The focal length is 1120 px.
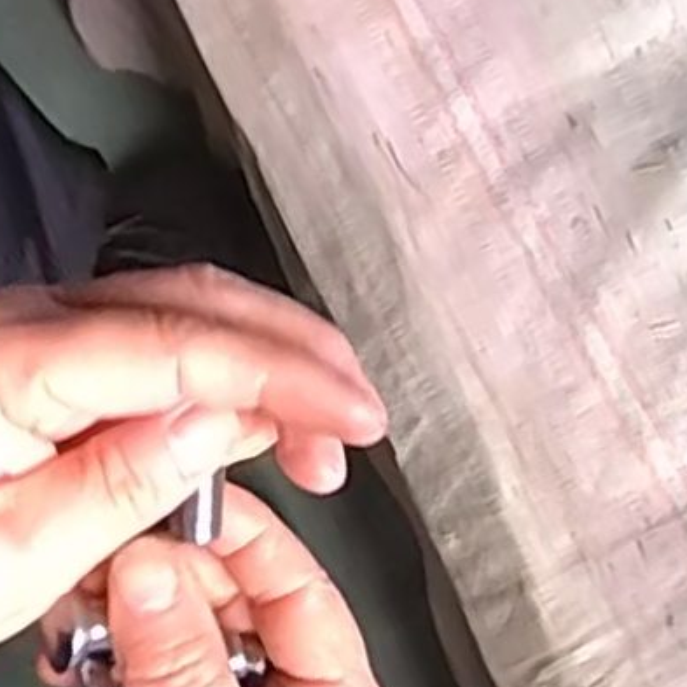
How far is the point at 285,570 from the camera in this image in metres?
0.263

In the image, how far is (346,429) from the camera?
0.223 metres

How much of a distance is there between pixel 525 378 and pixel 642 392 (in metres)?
0.044

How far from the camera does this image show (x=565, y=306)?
1.352 feet

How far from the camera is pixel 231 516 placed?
0.869ft

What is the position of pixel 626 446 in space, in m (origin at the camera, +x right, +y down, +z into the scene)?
(0.103, 0.038, 0.401)

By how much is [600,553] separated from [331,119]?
0.191m

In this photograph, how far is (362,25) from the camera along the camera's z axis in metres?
0.443

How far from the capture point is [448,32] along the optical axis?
44.2 cm

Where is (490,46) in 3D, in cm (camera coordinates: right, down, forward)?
(5.8, -11.7, 44.2)

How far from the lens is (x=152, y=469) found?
0.235 meters

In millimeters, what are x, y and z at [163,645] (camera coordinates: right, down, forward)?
(-37, 63, 237)

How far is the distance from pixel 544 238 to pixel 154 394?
0.770 ft

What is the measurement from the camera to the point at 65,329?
0.712 feet

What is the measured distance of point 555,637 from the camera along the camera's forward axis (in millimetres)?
385

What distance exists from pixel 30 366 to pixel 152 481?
3.6cm

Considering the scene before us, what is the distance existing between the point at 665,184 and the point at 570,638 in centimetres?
17.4
